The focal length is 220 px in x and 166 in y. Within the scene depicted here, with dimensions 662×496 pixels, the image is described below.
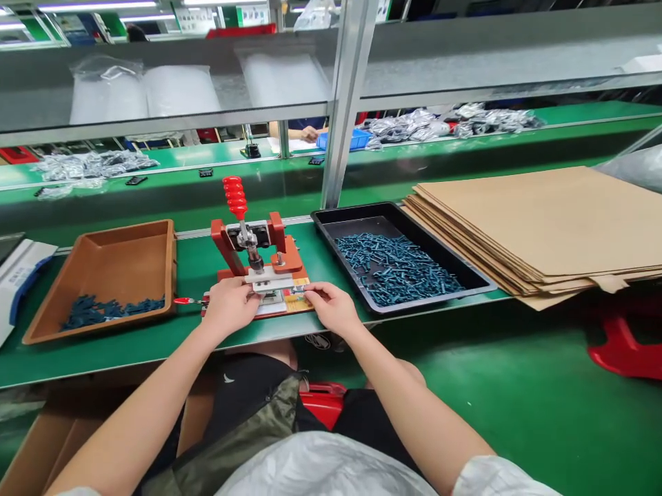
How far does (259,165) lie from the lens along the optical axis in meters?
1.12

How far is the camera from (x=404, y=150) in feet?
4.48

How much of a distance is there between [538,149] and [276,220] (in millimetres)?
1465

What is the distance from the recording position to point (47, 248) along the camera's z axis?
42.3cm

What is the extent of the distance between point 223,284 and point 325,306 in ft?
0.64

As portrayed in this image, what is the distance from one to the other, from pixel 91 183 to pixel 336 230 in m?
1.12

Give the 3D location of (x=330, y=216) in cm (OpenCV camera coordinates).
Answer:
(-0.7, -13.1, 69.6)

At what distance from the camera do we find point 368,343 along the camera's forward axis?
1.203 ft

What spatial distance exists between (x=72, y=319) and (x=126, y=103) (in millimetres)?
580

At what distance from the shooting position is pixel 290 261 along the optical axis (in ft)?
1.19

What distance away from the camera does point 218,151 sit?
308.4 cm

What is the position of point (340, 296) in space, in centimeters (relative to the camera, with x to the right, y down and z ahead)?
(1.4, 11.5, 40.2)

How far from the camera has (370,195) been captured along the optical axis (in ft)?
2.66

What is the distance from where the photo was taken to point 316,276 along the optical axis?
589mm

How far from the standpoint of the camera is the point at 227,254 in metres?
0.34

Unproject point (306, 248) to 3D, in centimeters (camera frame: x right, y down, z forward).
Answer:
(-7.3, 0.1, 61.2)
